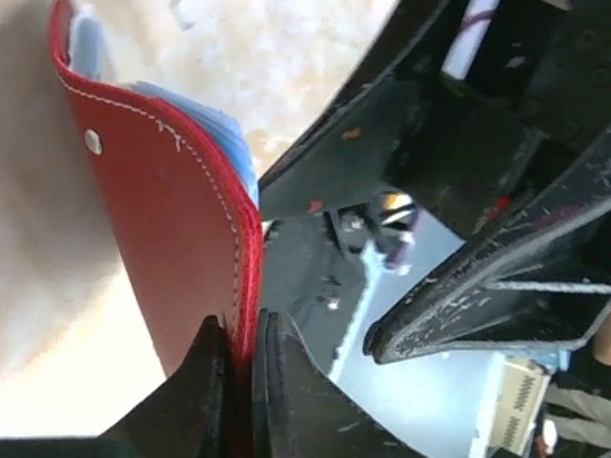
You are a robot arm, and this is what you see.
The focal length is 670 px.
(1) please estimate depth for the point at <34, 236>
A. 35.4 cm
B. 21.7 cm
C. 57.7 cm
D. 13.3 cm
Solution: B
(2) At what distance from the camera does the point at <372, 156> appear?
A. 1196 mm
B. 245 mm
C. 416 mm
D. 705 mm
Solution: B
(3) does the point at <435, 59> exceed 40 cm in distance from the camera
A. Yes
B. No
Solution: B
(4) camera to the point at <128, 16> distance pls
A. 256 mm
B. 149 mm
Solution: A
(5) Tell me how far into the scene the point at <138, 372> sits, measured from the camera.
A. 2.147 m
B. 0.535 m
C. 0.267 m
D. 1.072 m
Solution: C
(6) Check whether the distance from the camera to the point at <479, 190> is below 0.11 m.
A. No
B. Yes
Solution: A
